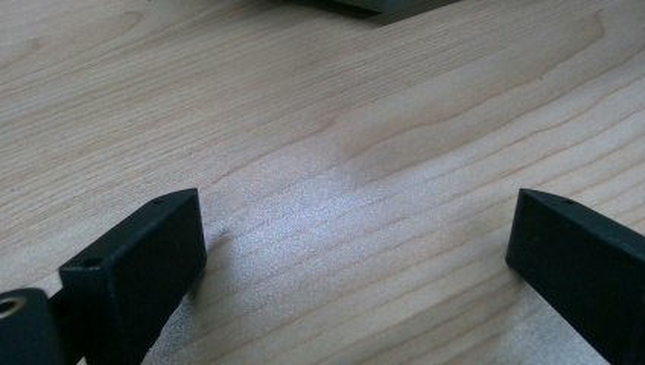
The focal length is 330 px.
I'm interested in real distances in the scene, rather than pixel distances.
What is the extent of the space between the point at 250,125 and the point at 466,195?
98 mm

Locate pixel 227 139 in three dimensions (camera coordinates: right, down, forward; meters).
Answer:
(-0.042, -0.019, 0.147)

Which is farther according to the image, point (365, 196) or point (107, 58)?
point (107, 58)

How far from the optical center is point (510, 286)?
11.8cm

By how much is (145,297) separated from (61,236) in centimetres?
8.7

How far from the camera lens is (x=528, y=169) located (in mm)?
138

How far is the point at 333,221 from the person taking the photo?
5.09 inches

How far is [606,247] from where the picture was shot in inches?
2.66

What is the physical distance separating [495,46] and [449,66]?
0.029m

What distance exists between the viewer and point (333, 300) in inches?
4.58

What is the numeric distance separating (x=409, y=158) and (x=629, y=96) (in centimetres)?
11.2

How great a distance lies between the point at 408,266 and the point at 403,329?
2.1 cm

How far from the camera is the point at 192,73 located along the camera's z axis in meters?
0.164

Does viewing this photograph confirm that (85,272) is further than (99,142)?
No

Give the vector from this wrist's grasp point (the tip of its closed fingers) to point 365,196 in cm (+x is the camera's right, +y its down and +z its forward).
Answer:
(0.8, -0.2, 2.0)

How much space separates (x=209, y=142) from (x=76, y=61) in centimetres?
9.0

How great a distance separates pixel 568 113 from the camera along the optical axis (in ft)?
0.494

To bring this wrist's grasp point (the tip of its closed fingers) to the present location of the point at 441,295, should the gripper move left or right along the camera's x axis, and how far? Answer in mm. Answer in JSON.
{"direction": "right", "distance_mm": 33}

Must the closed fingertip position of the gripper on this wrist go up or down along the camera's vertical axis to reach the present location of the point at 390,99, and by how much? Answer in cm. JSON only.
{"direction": "up", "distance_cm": 4.7}

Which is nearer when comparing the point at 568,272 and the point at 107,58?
the point at 568,272

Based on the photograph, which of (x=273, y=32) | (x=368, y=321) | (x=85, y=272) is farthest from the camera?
(x=273, y=32)

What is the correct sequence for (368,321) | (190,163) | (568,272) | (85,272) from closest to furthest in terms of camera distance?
(85,272) < (568,272) < (368,321) < (190,163)

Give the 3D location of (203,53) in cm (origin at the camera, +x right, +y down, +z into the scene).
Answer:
(-6.2, -6.7, 17.0)

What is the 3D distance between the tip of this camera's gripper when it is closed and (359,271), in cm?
2.6

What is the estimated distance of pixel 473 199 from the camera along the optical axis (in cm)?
13.3

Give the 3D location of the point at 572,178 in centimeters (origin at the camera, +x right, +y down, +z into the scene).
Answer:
(10.4, -0.2, 13.6)

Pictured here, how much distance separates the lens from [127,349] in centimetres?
6.4
